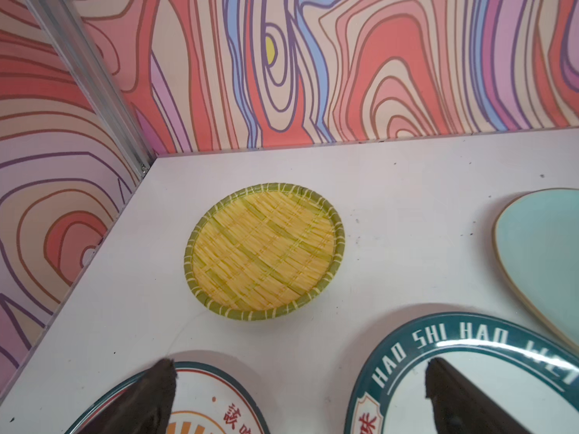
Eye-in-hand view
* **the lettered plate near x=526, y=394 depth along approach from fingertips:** 0.060 m
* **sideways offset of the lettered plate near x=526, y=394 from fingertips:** right 0.173 m
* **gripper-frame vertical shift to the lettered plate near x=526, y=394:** down 0.108 m
